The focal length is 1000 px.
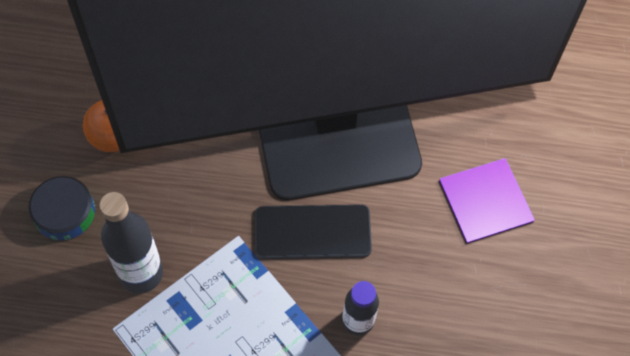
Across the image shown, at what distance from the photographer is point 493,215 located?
138.8 centimetres

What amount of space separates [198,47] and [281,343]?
16.22 inches

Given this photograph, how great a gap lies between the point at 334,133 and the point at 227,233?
0.214m

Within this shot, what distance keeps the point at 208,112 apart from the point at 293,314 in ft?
0.957

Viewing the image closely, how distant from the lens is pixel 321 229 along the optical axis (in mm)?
1373

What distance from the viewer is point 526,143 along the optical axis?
4.742ft

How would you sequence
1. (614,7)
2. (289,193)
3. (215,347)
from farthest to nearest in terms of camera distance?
(614,7), (289,193), (215,347)

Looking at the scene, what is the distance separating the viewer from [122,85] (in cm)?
119.3

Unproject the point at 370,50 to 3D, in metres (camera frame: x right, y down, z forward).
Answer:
(0.069, -0.158, 1.235)

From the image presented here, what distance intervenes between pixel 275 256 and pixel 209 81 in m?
0.271

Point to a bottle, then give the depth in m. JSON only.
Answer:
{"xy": [360, 308], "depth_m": 1.236}

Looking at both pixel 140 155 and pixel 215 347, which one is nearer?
pixel 215 347

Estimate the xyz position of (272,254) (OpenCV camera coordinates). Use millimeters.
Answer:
(-58, 104, 1356)

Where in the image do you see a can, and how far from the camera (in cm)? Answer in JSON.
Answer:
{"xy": [62, 208], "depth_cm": 135.0}

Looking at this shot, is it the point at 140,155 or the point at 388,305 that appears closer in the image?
the point at 388,305

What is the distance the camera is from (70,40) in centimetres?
150.5

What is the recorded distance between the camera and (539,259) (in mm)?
1369

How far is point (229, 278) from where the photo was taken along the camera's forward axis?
1348mm

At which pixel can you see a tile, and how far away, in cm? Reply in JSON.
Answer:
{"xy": [486, 200], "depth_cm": 139.7}

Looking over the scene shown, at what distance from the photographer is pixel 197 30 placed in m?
1.120
